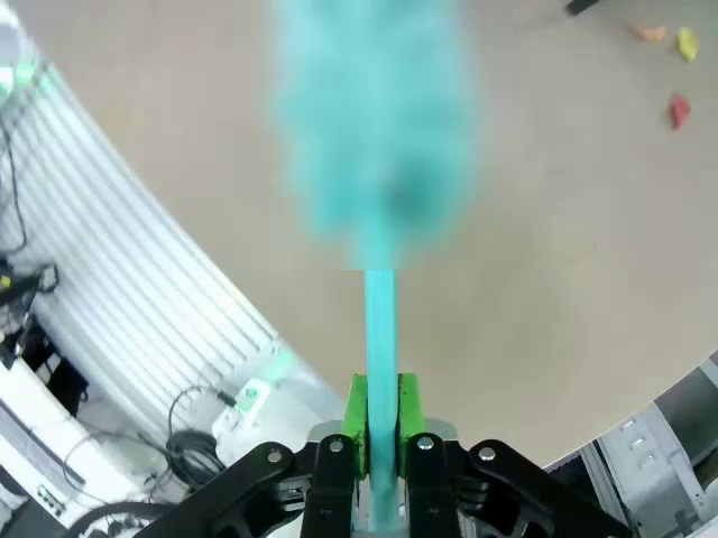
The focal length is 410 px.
depth at the surface at (122, 240): 52.9 cm
camera depth of the surface at (132, 207): 50.9 cm
the surface at (186, 150) depth from viewpoint: 32.7 cm
Distance (the surface at (377, 85), the surface at (122, 240)): 54.6 cm
camera-to-surface at (377, 85) distance: 11.3 cm
